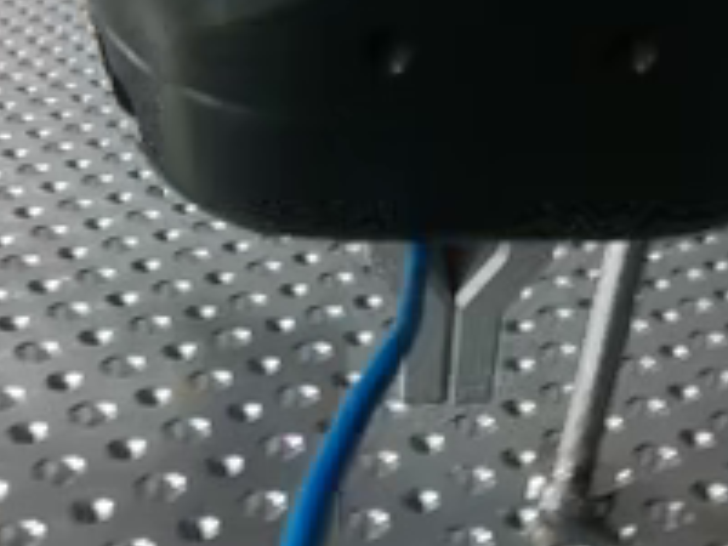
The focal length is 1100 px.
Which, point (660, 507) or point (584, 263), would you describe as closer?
point (660, 507)

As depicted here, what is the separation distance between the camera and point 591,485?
0.222 meters

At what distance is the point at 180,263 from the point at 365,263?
5.2 cm

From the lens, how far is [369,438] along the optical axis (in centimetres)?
23.4

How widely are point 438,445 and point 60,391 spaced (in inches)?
3.30

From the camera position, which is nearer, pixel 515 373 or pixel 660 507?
pixel 660 507

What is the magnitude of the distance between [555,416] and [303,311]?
71 millimetres

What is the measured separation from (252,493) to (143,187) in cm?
15.2

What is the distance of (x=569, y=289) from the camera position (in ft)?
1.020

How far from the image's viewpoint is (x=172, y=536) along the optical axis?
0.655ft

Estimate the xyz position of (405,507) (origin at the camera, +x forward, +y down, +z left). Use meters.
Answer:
(0.215, 0.046, -0.008)

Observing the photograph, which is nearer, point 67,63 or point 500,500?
point 500,500

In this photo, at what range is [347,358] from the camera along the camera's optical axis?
0.865ft

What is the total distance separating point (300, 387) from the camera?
25.0 cm

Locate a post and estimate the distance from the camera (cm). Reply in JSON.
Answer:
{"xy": [591, 387], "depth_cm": 20.9}

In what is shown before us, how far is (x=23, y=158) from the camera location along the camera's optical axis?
349 millimetres

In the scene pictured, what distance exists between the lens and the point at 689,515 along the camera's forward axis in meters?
0.224

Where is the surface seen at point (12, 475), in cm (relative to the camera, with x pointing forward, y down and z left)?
(21.0, 3.9, 6.7)
